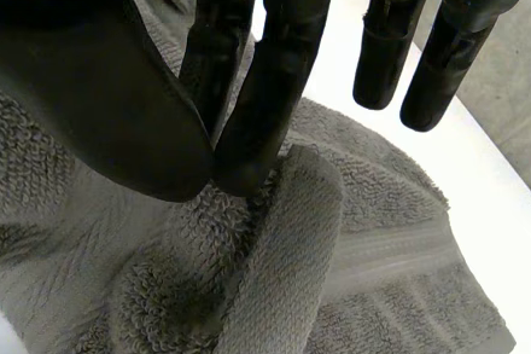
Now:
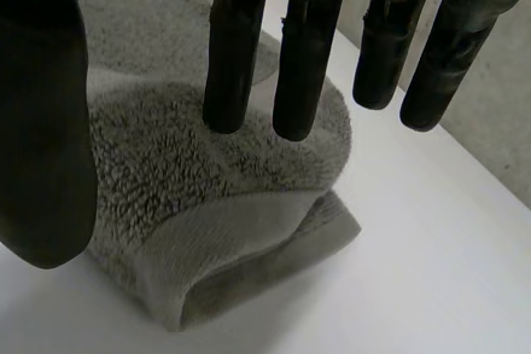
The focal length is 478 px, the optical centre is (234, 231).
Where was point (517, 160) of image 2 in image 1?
out of view
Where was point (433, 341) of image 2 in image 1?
out of view
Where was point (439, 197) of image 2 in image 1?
out of view
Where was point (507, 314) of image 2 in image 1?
out of view
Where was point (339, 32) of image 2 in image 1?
out of view
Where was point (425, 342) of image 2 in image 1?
out of view
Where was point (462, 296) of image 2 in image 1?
out of view
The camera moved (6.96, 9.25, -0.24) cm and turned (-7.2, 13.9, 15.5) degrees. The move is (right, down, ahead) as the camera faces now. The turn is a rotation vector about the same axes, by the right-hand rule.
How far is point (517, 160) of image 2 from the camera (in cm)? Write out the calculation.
In image 1: out of view, so can't triangulate
Depth by eye ≈ 58.3 cm
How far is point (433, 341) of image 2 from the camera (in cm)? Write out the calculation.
In image 1: out of view, so can't triangulate
Depth by eye ≈ 35.0 cm
